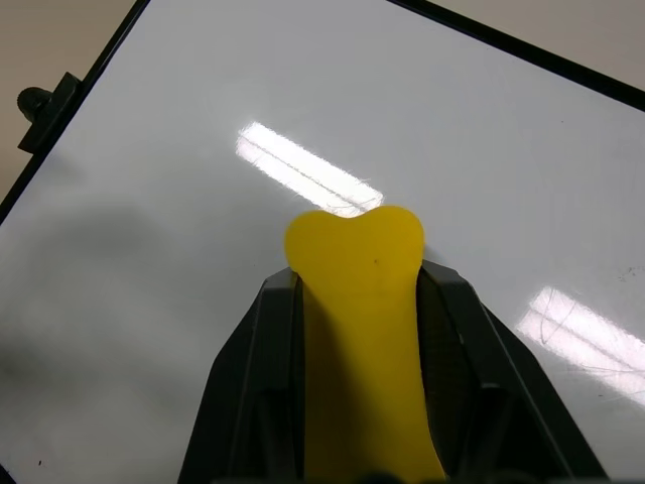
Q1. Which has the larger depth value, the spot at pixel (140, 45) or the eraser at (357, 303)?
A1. The spot at pixel (140, 45).

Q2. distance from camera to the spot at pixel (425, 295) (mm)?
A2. 84 millimetres.

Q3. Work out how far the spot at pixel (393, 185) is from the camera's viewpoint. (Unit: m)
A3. 0.126 metres.

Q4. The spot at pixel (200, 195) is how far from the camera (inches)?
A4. 5.3 inches.

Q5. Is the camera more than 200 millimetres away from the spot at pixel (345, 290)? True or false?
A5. False.

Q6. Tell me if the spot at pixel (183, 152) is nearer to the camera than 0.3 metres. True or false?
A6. True.

